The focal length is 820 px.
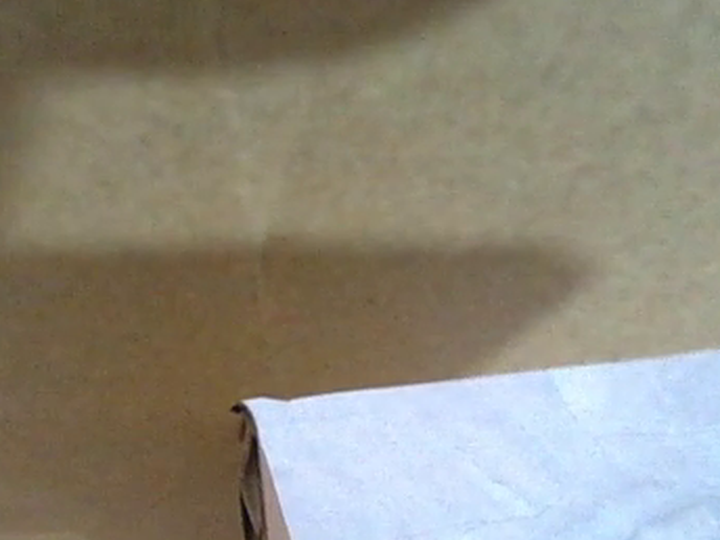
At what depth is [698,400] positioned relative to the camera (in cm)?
33.4

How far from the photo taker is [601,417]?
0.326 m

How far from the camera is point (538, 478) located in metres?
0.309

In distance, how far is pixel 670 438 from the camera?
323 mm

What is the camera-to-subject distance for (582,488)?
0.308 m

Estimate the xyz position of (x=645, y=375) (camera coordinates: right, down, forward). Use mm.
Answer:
(112, 43, 340)

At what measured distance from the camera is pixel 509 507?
30.1cm

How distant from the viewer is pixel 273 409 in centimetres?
31.9

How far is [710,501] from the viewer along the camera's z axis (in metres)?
0.309

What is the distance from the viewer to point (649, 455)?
1.044 feet
